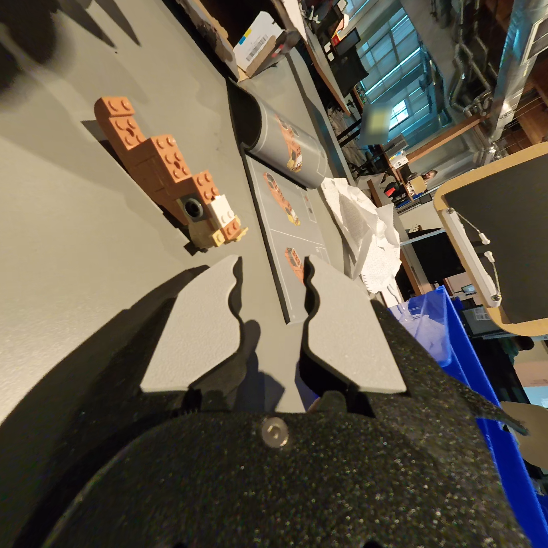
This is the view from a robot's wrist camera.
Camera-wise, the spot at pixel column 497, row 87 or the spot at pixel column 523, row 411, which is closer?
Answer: It's the spot at pixel column 523, row 411.
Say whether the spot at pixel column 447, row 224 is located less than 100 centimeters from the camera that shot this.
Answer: Yes.
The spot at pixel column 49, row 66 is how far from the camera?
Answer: The depth is 12.6 centimeters.
